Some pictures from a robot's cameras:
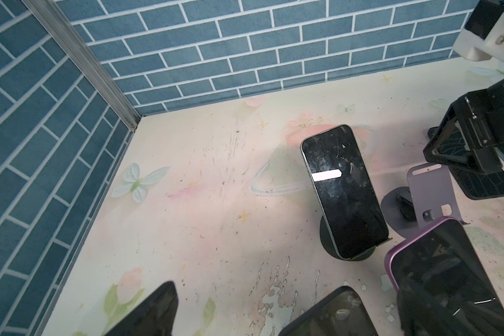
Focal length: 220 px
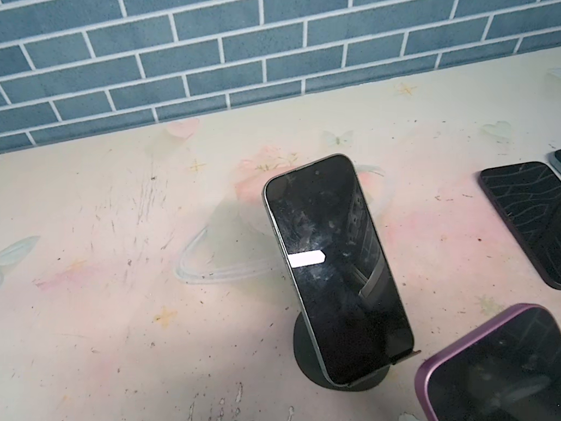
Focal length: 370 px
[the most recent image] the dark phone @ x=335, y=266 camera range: 26.3 centimeters.
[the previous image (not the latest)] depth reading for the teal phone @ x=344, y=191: 27.7 centimeters.
